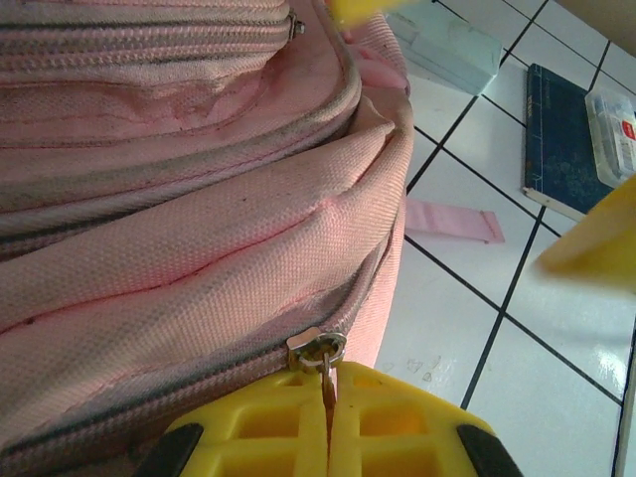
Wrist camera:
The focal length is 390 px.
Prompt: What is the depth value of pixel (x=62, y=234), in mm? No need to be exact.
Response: 67 mm

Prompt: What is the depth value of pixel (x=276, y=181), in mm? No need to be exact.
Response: 73 mm

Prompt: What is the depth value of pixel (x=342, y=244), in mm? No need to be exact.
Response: 77 mm

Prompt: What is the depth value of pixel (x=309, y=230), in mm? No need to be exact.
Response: 72 mm

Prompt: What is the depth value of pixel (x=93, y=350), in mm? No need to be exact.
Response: 59 mm

